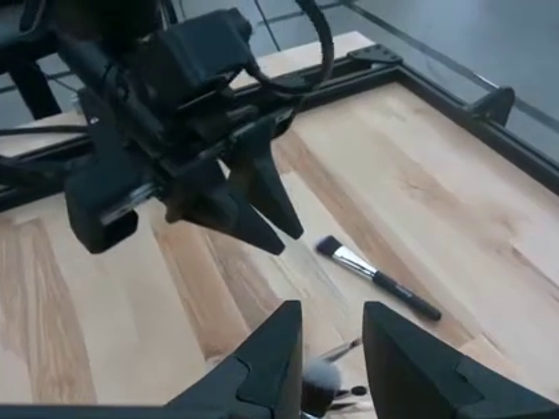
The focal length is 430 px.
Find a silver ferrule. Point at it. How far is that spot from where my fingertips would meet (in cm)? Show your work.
Where the fingertips would meet: pixel (334, 315), depth: about 10.9 cm
Silver ferrule: pixel (345, 257), depth: about 40.1 cm
Forward = object depth - fingertip depth = 40.1 - 10.9 = 29.2 cm
Right of the fingertips: about 3.9 cm
Down from the fingertips: about -0.4 cm
Distance = sqrt(forward^2 + right^2 + down^2) = sqrt(29.2^2 + 3.9^2 + (-0.4)^2) = 29.5 cm
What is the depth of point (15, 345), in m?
0.362
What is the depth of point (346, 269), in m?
0.398
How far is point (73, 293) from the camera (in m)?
0.395
